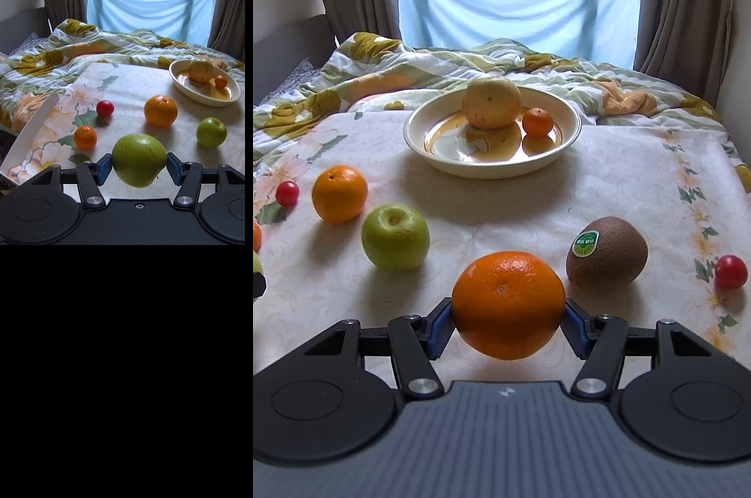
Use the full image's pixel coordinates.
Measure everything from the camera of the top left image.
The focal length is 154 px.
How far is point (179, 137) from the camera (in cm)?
24.6
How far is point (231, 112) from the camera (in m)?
0.302
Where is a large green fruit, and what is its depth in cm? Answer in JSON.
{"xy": [139, 158], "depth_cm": 11.6}
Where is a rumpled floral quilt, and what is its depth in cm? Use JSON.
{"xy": [47, 60], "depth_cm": 75.2}
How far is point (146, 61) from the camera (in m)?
0.750
